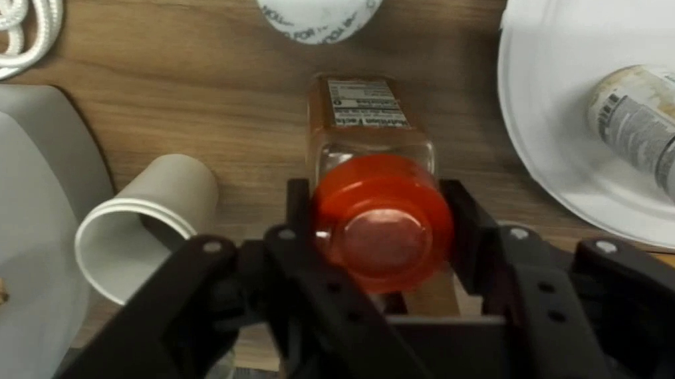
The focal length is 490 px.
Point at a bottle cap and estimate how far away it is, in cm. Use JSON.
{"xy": [382, 217], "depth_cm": 13.9}
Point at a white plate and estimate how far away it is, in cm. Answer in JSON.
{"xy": [607, 8], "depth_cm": 21.2}
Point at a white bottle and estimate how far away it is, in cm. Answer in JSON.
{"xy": [648, 105], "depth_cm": 19.4}
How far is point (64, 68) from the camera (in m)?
0.259
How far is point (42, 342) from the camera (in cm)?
21.8
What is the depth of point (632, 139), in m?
0.196
